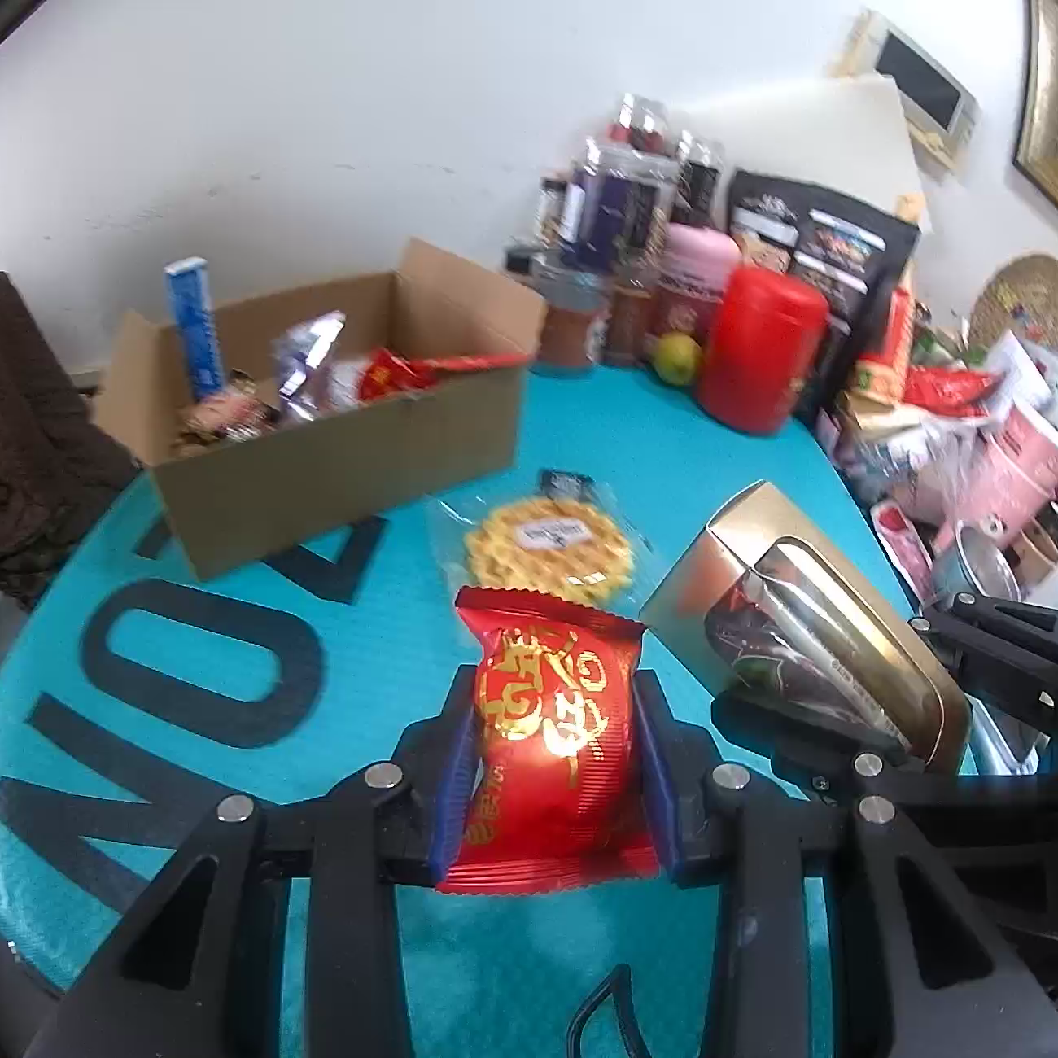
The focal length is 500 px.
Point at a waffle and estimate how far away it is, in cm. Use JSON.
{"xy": [564, 548], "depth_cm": 26.8}
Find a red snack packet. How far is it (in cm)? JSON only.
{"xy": [555, 817], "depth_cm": 8.9}
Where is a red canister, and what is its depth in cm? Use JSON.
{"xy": [767, 328], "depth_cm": 37.7}
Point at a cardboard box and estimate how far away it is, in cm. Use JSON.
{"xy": [243, 501], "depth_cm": 22.8}
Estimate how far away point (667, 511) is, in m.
0.348
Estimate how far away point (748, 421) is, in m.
0.443
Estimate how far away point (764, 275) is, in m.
0.371
